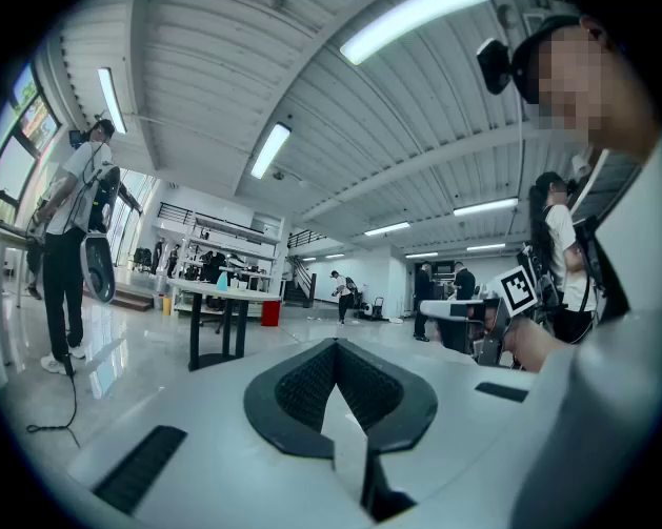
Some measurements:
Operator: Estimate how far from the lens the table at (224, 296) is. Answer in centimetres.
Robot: 89.0 centimetres
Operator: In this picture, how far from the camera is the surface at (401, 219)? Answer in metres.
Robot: 3.810 metres
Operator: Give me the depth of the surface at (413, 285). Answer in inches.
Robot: 249.8 inches
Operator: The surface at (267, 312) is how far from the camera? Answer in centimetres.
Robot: 297.0 centimetres
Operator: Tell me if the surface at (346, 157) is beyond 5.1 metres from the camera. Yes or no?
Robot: no
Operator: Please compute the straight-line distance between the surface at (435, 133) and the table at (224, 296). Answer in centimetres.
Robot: 281.5 centimetres
